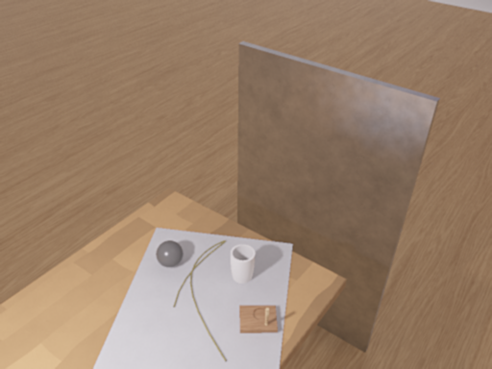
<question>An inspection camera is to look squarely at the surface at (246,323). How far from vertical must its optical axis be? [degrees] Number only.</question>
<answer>0</answer>
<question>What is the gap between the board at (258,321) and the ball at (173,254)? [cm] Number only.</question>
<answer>16.0</answer>
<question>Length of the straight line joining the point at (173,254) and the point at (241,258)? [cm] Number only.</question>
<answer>14.0</answer>
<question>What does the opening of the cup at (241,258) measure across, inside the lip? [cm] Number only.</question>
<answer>4.2</answer>
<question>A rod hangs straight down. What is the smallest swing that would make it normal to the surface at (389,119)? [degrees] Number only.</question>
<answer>90</answer>
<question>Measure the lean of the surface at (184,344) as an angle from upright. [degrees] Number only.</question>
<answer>90</answer>
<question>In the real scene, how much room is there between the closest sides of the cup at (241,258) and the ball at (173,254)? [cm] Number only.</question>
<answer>10.4</answer>
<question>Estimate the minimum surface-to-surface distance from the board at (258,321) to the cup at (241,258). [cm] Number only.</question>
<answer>6.1</answer>
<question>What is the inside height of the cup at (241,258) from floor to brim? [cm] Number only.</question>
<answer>6.2</answer>
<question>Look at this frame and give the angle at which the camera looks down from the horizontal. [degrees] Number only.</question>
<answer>37</answer>
